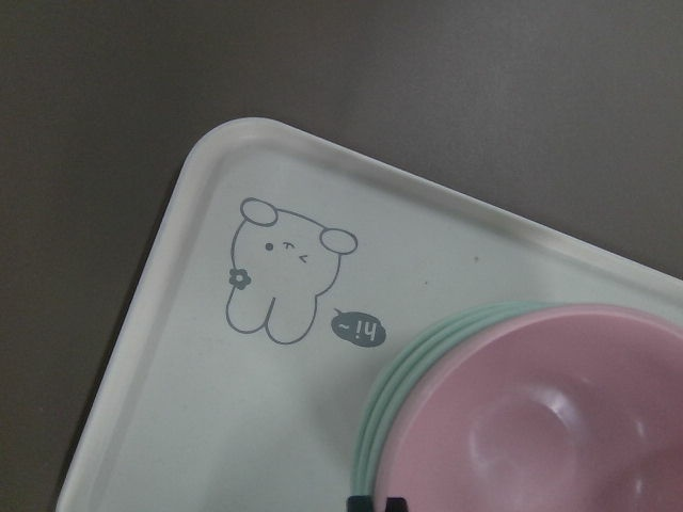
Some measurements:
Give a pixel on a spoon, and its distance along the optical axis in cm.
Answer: Not in the image.
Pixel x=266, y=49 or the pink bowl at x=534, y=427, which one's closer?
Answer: The pink bowl at x=534, y=427.
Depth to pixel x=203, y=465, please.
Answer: Around 22.4 cm.
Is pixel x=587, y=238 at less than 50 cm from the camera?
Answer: Yes.
